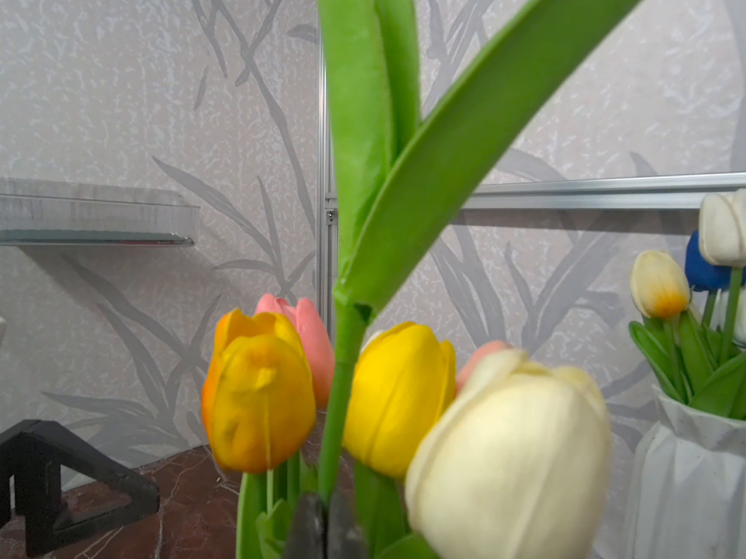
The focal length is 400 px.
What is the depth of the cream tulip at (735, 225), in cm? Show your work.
Real span ≈ 4.3 cm
Endpoints: (730, 193), (743, 266)
Span in pixels = √((743 − 730)² + (266 − 193)²) = 74 px
Distance = focal length × real span ÷ span in pixels = 400 × 4.3 ÷ 74 = 23.2 cm
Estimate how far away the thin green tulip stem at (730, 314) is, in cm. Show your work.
Real span ≈ 5.9 cm
Endpoints: (723, 362), (738, 266)
Span in pixels = √((738 − 723)² + (362 − 266)²) = 97 px
Distance = focal length × real span ÷ span in pixels = 400 × 5.9 ÷ 97 = 24.3 cm
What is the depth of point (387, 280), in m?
0.082
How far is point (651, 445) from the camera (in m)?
0.295
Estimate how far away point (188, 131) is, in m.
0.668
